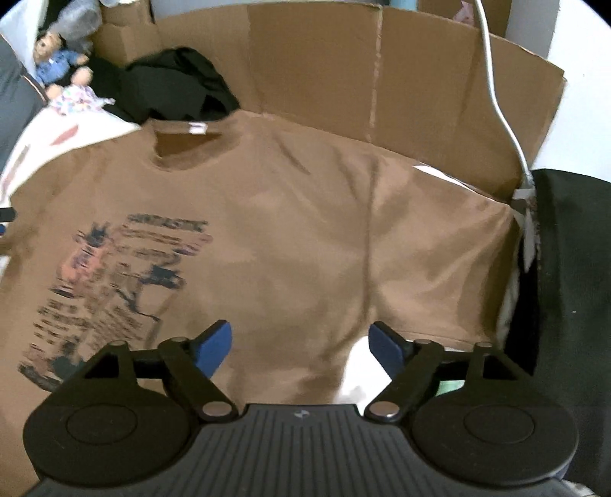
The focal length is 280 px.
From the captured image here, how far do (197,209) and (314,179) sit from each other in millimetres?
145

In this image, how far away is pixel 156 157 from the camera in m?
0.361

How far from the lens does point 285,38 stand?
0.332m

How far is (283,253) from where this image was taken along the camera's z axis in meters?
0.278

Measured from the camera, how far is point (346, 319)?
0.779ft

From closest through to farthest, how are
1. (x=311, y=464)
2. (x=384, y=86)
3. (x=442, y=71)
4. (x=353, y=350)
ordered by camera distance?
(x=311, y=464)
(x=353, y=350)
(x=442, y=71)
(x=384, y=86)

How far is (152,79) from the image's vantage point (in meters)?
0.405

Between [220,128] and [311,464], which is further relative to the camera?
[220,128]

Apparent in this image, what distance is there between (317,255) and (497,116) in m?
0.285

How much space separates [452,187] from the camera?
301 mm

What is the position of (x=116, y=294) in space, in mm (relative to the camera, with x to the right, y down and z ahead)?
(-205, 36, 259)

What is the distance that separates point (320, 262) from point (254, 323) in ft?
0.275

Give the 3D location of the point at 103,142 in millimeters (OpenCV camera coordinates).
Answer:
(-380, -223, 404)

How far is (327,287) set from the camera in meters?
0.256

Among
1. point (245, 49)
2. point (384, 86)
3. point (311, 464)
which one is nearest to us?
point (311, 464)

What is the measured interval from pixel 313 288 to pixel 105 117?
57.6 cm

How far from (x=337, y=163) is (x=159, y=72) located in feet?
1.350

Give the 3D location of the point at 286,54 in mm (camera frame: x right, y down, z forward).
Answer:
(-29, -320, 357)

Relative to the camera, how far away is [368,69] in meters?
0.317

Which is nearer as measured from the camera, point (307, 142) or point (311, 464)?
point (311, 464)

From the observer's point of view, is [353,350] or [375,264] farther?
[375,264]

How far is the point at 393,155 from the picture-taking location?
1.316 ft

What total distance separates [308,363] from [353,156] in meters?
0.257
